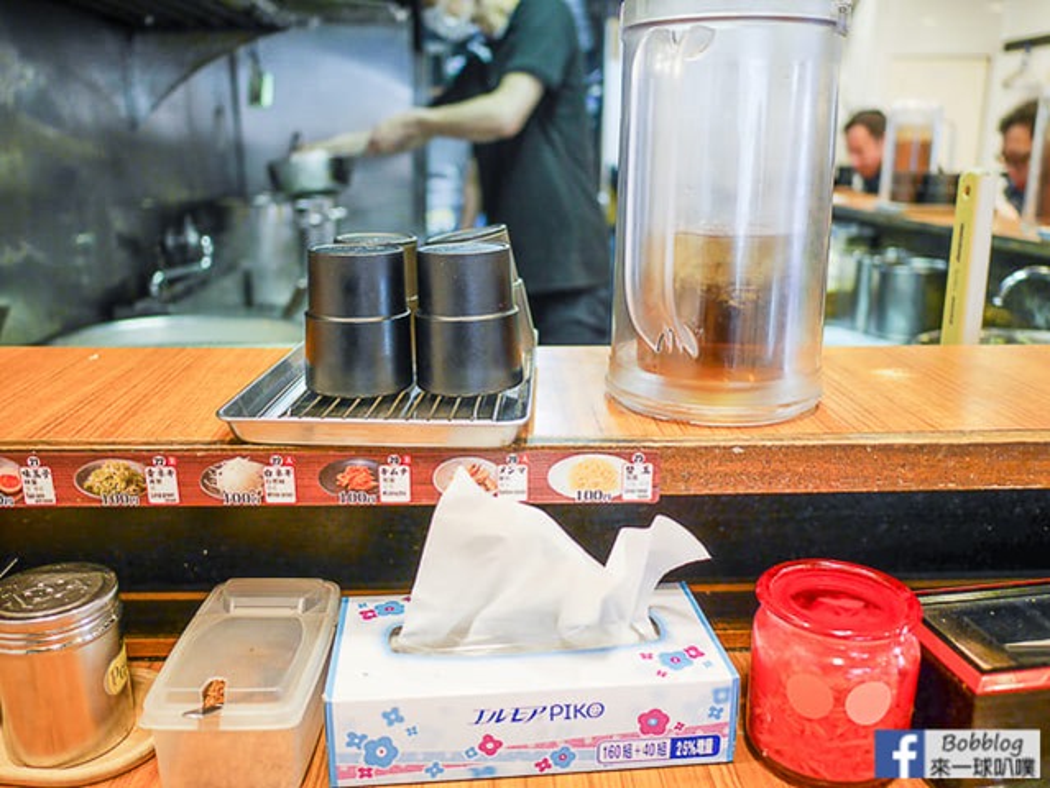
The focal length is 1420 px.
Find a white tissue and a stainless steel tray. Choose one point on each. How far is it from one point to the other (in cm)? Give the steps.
White tissue: pixel (533, 580), depth ≈ 88.7 cm
Stainless steel tray: pixel (375, 414), depth ≈ 86.4 cm
Difference across the image ≈ 14.1 cm
Depth difference = 88.7 - 86.4 = 2.3 cm
Distance = √(difference across the image² + depth difference²) = √(14.1² + 2.3²) = 14.3 cm
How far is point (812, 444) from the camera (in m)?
0.872
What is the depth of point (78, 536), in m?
1.024
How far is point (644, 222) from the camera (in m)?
0.931
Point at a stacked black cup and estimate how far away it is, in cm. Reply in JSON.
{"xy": [467, 319], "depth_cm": 86.3}
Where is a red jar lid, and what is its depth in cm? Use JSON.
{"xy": [838, 600], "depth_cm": 88.8}
